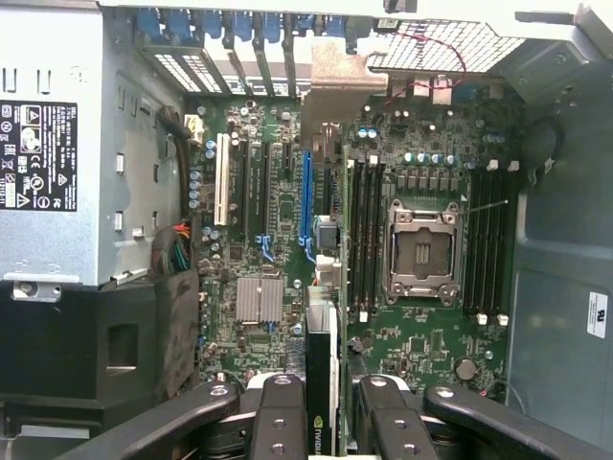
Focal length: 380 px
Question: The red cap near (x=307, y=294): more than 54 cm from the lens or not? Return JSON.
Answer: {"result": null}

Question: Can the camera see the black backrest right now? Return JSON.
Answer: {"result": false}

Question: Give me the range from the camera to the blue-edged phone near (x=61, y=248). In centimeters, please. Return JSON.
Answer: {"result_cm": null}

